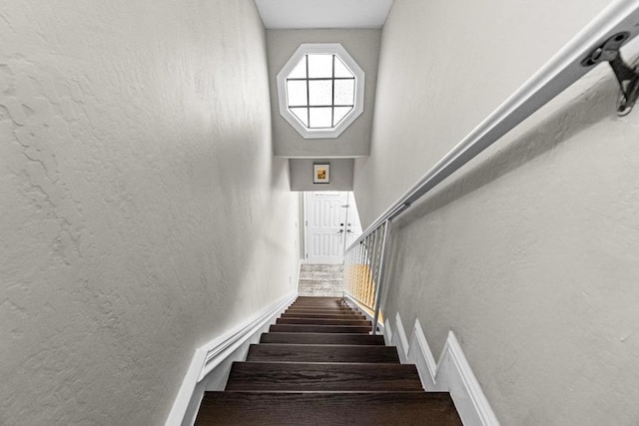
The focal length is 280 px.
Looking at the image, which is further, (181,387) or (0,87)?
(181,387)

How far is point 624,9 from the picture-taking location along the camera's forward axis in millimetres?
351

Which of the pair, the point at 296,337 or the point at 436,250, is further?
the point at 296,337

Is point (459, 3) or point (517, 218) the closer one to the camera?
point (517, 218)

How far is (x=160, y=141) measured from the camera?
2.33 ft

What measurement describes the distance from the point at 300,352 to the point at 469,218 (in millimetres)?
1059

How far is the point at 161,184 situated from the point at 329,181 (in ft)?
13.7

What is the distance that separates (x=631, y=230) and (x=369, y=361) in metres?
1.25

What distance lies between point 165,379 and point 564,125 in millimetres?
1074

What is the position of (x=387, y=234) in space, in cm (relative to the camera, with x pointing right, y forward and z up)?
(41, 171, -13)

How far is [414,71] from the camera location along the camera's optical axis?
5.38 feet

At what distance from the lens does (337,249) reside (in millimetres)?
6035

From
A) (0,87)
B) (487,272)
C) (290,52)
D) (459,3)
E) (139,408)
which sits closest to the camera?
(0,87)

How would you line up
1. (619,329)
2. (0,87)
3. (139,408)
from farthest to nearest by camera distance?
(139,408), (619,329), (0,87)

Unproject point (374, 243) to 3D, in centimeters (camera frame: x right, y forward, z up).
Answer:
(45, 228, -25)

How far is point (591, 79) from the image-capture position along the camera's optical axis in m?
0.48

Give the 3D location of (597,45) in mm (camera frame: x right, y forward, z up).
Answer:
(384, 391, 232)

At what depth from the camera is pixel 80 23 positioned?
0.46 metres

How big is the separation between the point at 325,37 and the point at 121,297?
299 centimetres

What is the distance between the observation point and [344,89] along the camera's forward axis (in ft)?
10.7

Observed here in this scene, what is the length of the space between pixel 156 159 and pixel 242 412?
30.7 inches

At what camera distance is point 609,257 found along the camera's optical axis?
0.44 metres

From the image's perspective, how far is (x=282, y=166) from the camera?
3717 millimetres
